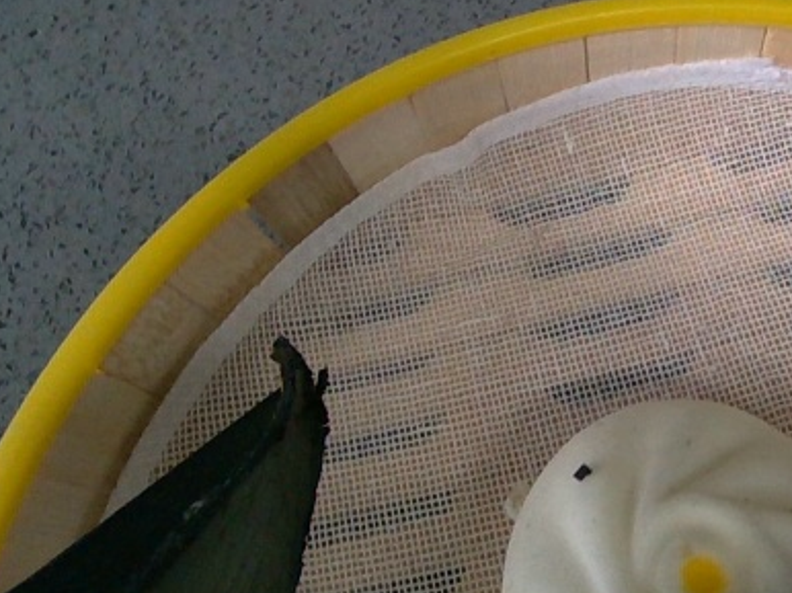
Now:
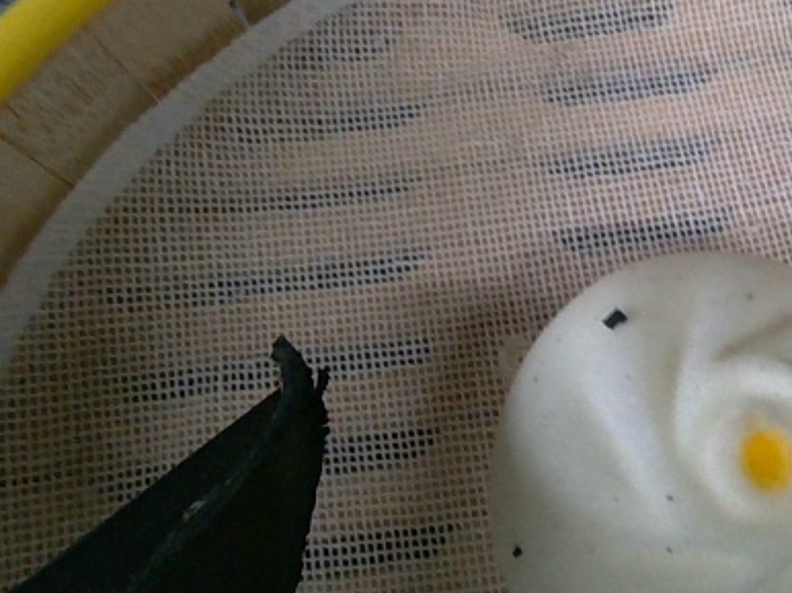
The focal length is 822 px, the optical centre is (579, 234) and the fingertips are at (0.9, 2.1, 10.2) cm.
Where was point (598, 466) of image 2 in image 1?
out of view
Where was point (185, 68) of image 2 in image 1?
[240, 292]
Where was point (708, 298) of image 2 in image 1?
[655, 447]
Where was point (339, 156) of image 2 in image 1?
[367, 344]
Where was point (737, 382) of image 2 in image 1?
[677, 518]
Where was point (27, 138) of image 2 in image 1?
[127, 370]
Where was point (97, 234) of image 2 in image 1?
[182, 434]
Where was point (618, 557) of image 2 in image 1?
out of view
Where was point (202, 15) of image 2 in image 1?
[250, 251]
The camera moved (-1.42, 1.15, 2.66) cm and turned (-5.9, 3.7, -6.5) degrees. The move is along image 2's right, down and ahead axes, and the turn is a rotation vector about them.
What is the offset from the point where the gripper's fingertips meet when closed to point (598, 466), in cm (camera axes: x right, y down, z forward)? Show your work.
Match in image 1: out of view, so can't triangulate
Depth ≈ 8.5 cm
Right of the camera = (x - centre x) * depth / focal length = (598 - 579) * 8.5 / 822 = 0.2 cm
Down from the camera = (y - centre y) * depth / focal length = (466 - 234) * 8.5 / 822 = 2.4 cm
Offset = (right, down, depth) - fingertips = (0.2, 2.4, 8.5) - (0.9, 2.1, 10.2) = (-0.7, 0.3, -1.7) cm
Between the fingers? yes
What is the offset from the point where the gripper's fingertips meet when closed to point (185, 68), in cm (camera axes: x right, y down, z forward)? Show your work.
Match in image 1: (240, 292)
Lens distortion: small
Without the rotation = (240, 292) rotated by (5.9, -3.7, 6.5) degrees = (176, 165)
Parallax in y = 165 - 68 = 97 px
Pixels from centre = 165 - 234 = -69 px
Depth = (focal length * move down - pixels from centre * move ahead) / parallax = (822 * 1.15 - (-69) * 2.66) / 97 = (945.3 - (-183.54)) / 97 = 1128.84 / 97 = 11.6 cm
Right of the camera = (x - centre x) * depth / focal length = (185 - 579) * 11.6 / 822 = -5.6 cm
Down from the camera = (y - centre y) * depth / focal length = (68 - 234) * 11.6 / 822 = -2.3 cm
Offset = (right, down, depth) - fingertips = (-5.6, -2.3, 11.6) - (0.9, 2.1, 10.2) = (-6.5, -4.4, 1.4) cm
Between the fingers? no
